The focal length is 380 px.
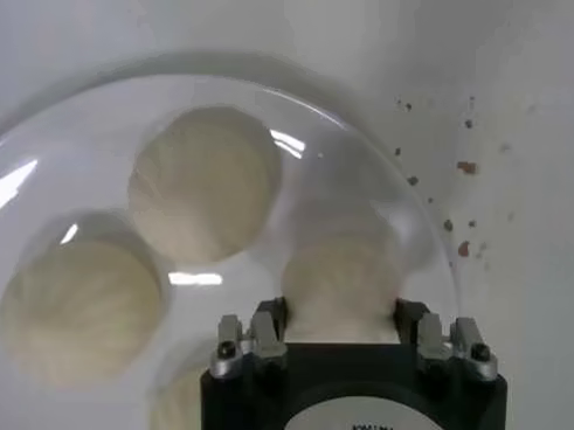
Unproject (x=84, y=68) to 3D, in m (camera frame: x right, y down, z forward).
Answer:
(-0.121, -0.088, 0.241)

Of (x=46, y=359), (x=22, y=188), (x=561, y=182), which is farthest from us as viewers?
(x=561, y=182)

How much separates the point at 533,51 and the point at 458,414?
24.8 centimetres

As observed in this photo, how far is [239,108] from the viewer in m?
0.23

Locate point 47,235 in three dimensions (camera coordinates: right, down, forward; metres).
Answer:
(-0.138, 0.012, 0.234)

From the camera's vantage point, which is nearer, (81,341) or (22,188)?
(81,341)

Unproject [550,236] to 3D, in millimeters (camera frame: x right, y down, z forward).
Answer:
(189, 16, 257)

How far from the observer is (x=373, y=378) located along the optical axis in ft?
0.47

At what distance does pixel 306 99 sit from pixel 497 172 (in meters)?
0.14

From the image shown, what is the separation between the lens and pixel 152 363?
0.24 m

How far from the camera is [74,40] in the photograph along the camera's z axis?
9.47 inches

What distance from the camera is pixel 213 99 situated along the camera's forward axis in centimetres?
22.5

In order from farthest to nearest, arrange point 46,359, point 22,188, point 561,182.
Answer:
1. point 561,182
2. point 22,188
3. point 46,359

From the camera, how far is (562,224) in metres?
0.26

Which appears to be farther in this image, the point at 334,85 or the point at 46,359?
the point at 334,85

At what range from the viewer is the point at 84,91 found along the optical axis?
21.8 cm

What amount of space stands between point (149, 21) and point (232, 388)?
0.22 m

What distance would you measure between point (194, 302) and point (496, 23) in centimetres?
27.4

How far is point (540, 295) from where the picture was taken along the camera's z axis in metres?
0.26

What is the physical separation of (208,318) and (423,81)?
209 mm

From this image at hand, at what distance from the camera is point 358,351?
15.7cm

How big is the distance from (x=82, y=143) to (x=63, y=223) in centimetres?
4.9

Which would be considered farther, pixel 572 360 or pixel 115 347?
pixel 572 360
